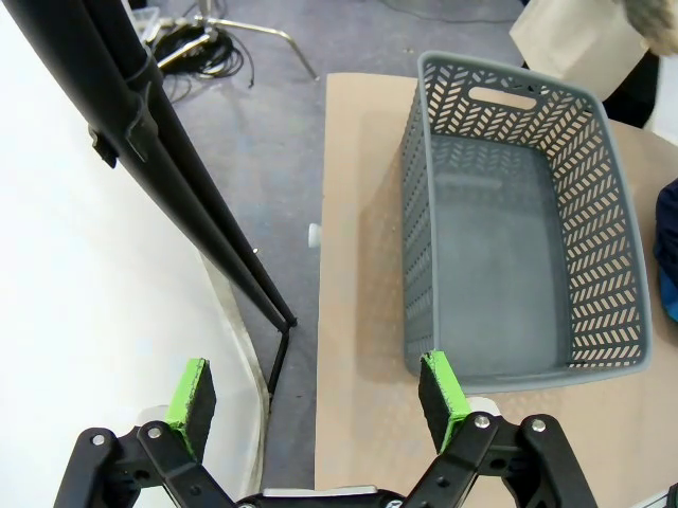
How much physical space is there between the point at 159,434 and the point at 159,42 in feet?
6.68

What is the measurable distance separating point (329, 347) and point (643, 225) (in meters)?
0.48

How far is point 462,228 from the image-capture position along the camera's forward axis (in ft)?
1.34

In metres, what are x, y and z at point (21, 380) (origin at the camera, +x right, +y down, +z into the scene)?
(-0.301, 0.118, 0.261)

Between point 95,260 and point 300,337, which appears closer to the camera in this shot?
point 95,260

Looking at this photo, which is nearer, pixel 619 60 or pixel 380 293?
pixel 380 293

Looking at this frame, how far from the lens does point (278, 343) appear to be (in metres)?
1.24

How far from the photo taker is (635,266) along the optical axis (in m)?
0.29

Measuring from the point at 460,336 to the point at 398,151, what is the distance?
221 millimetres

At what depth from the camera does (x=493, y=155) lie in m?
0.44

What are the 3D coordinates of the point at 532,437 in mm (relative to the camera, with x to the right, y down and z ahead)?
(51, 48, 85)

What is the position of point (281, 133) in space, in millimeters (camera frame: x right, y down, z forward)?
(-225, -488, 1461)

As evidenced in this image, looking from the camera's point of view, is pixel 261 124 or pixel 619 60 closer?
pixel 619 60

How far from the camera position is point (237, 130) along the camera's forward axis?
1.46 m

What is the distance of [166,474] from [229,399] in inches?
33.41

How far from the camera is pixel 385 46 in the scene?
1.64 meters

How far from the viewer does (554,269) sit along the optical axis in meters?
0.40

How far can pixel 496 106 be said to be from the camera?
387mm

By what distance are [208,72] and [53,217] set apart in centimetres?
141.1

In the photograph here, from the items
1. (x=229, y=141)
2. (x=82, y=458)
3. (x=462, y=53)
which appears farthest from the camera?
(x=462, y=53)

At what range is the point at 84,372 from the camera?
1.199 ft

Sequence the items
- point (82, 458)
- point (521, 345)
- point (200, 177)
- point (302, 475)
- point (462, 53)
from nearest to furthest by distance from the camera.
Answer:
point (82, 458) < point (200, 177) < point (521, 345) < point (302, 475) < point (462, 53)

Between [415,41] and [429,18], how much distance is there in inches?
9.82
